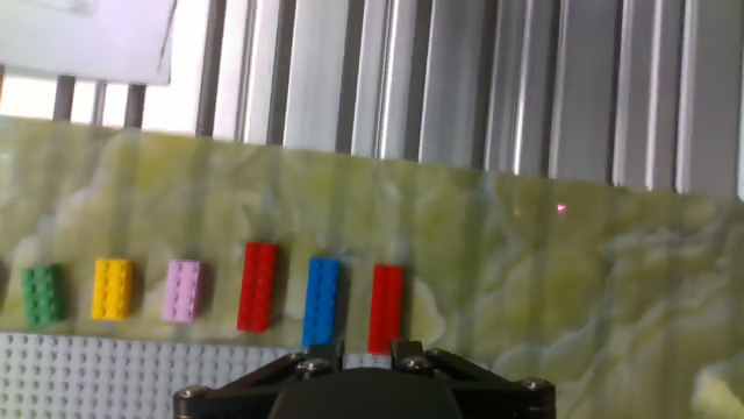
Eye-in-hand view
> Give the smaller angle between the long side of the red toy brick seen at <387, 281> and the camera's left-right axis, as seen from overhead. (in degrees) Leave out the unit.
86
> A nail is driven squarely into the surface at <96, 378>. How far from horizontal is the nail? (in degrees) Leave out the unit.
90
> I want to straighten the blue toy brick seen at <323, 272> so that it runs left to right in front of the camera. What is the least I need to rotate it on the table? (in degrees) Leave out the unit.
85
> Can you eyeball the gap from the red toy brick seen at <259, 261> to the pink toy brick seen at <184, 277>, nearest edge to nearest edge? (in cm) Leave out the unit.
2.2
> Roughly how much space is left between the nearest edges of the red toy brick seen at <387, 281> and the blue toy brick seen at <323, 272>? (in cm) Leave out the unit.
1.9
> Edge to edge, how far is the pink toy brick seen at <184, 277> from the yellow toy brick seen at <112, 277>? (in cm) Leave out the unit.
1.8
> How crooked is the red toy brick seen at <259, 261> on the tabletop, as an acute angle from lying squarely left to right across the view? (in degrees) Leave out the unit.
84
